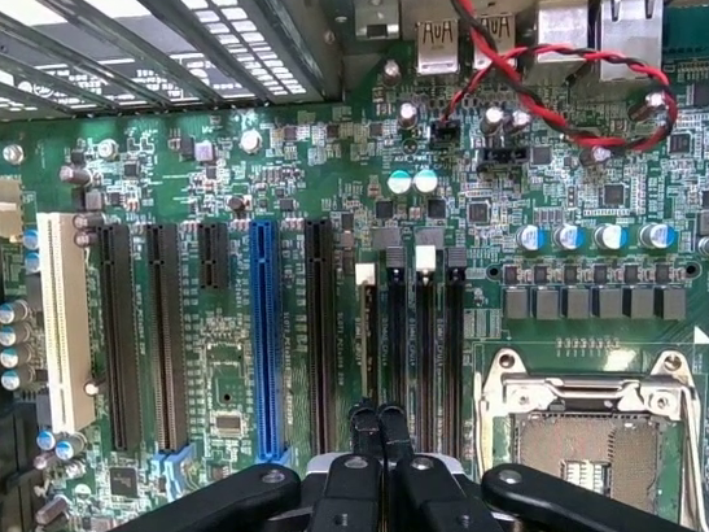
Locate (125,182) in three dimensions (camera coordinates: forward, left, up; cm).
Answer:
(19.8, 9.0, 3.3)

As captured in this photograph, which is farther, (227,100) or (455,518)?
(227,100)

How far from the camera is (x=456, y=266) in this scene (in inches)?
6.62

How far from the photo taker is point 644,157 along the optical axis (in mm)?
177

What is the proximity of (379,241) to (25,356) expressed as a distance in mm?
153

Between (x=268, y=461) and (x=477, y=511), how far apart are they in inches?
4.72

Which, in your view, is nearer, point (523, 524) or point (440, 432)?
point (523, 524)

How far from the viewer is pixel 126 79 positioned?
15.9 centimetres

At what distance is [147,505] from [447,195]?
0.175 m

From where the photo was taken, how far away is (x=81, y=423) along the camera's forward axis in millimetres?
195

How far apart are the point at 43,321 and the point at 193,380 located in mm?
69

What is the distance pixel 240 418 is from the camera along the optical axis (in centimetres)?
20.0

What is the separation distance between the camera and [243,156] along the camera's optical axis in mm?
192

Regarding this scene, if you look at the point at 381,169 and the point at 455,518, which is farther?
the point at 381,169

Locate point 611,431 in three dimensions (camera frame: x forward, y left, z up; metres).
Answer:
(0.183, -0.091, -0.059)

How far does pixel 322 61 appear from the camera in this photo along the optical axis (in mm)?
155

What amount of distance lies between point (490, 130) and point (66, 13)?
0.130 meters

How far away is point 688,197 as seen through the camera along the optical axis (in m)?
0.176

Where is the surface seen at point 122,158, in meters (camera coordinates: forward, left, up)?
(0.197, 0.091, 0.042)

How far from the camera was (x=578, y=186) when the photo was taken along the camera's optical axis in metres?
0.180

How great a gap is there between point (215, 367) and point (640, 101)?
17.8cm
